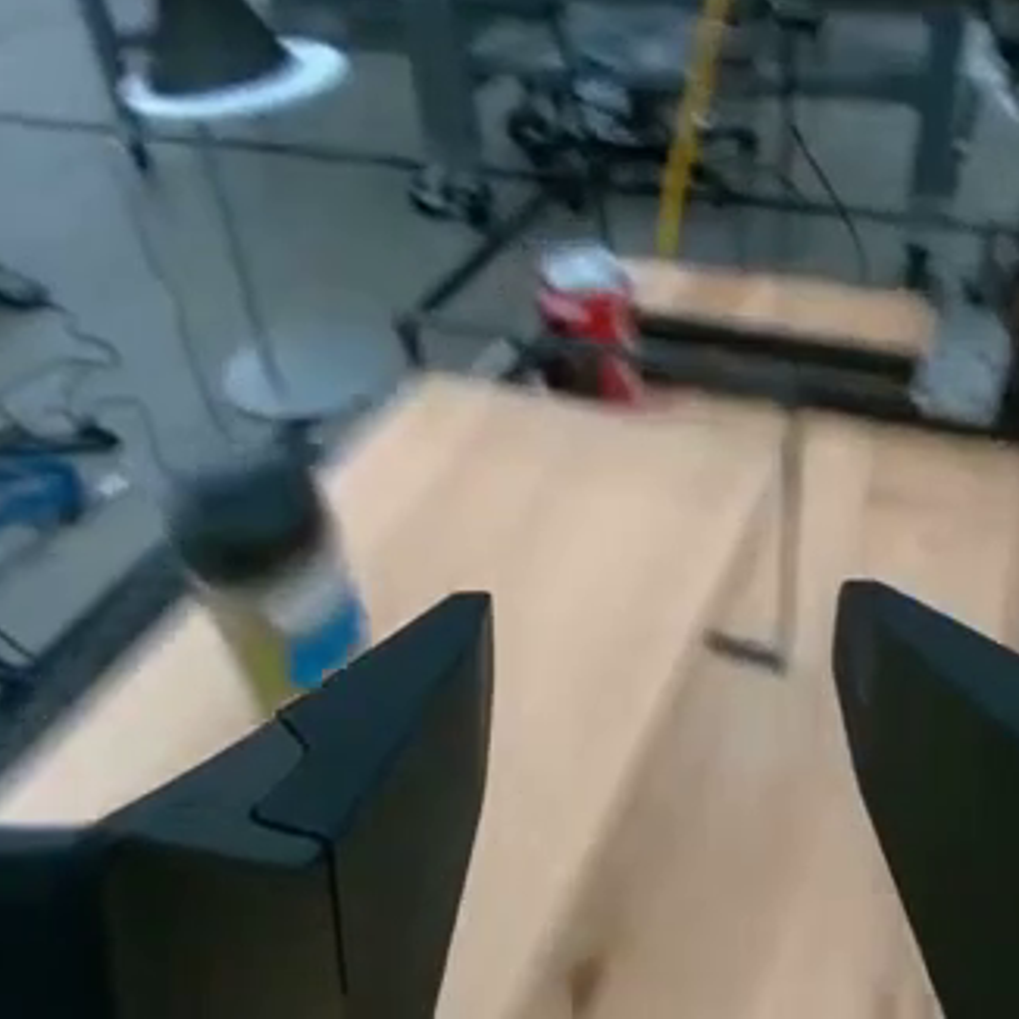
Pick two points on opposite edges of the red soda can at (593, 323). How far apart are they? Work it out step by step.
True size ≈ 5.7 cm
Opposite edges: (547, 328), (634, 320)
Size in pixels = sqrt((634 - 547)^2 + (328 - 320)^2) = 87 px
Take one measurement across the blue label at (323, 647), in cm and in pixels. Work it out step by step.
True size ≈ 2.6 cm
Opposite edges: (291, 667), (364, 624)
Size in pixels = sqrt((364 - 291)^2 + (667 - 624)^2) = 85 px
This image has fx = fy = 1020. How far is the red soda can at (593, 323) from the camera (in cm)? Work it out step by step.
Depth = focal length * true size / size in pixels = 1020 * 5.7 / 87 = 66.8 cm
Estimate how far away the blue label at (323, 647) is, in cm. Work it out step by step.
Depth = focal length * true size / size in pixels = 1020 * 2.6 / 85 = 31.2 cm
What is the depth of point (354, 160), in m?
3.245
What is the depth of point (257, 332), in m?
2.178
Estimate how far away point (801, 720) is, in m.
0.518
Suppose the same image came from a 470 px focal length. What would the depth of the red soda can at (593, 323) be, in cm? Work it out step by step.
Depth = focal length * true size / size in pixels = 470 * 5.7 / 87 = 30.8 cm
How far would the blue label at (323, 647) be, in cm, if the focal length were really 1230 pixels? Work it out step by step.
Depth = focal length * true size / size in pixels = 1230 * 2.6 / 85 = 37.6 cm
